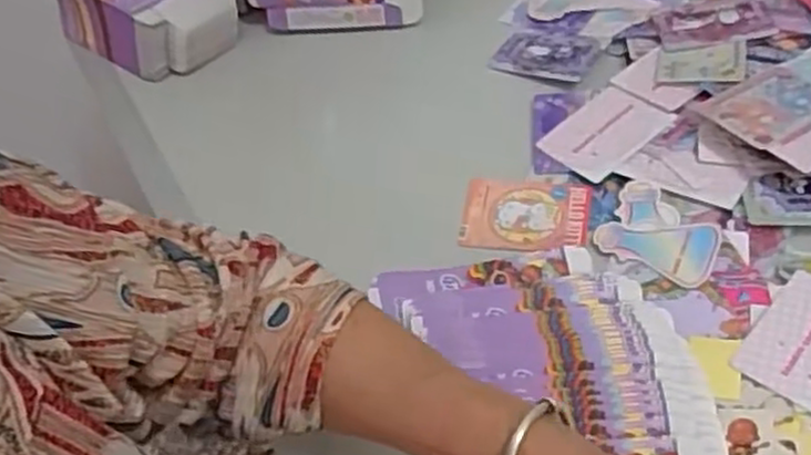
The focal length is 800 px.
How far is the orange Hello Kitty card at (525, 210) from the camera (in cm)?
55.8
